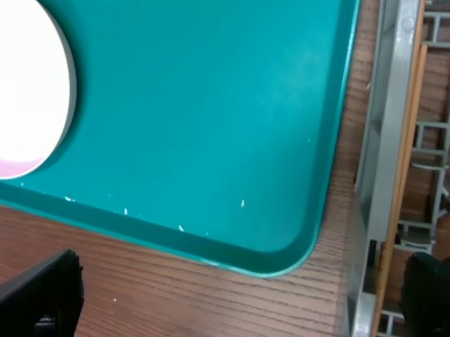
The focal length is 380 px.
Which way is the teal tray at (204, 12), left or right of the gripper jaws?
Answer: left
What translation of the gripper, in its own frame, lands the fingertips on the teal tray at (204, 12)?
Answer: left 1.2 inches, up 1.3 inches, forward 9.5 inches
